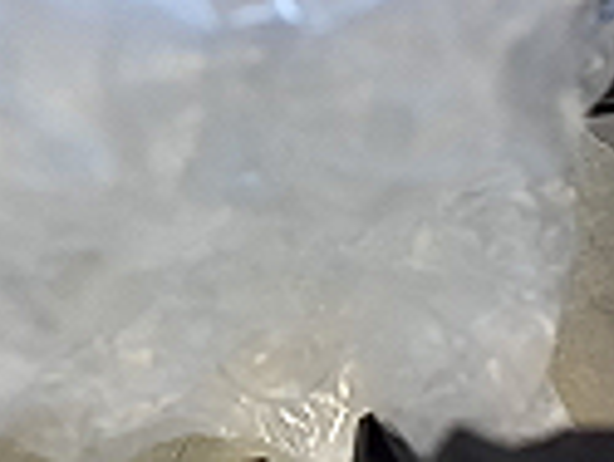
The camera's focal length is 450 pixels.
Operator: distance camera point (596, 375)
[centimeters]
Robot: Roughly 104.3 centimeters.
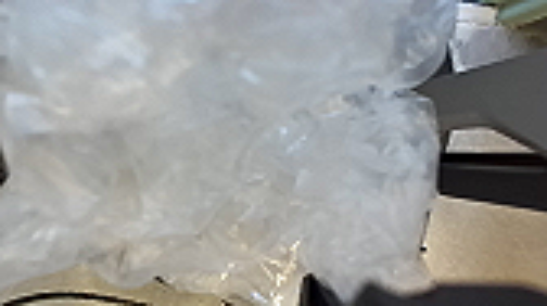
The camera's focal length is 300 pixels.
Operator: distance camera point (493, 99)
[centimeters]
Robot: Roughly 21.1 centimeters.
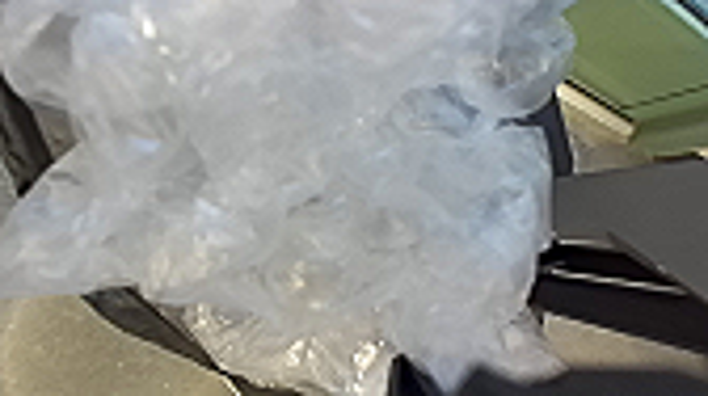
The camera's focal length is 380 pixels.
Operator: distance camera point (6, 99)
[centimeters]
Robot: Roughly 15.6 centimeters.
